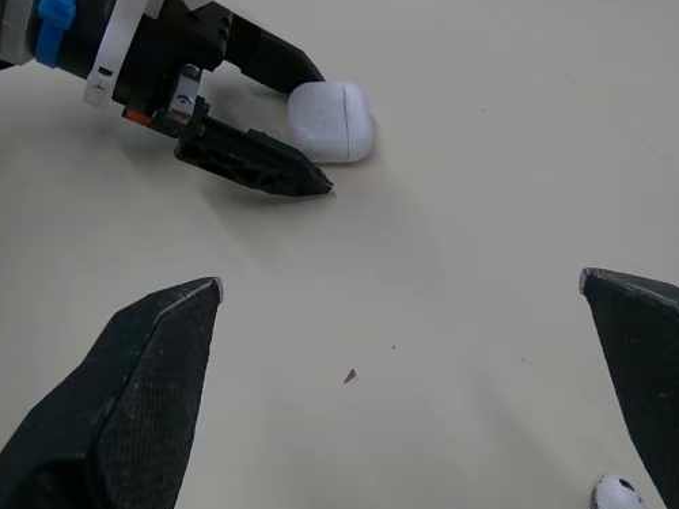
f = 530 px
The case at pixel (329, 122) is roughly 4.5 cm across.
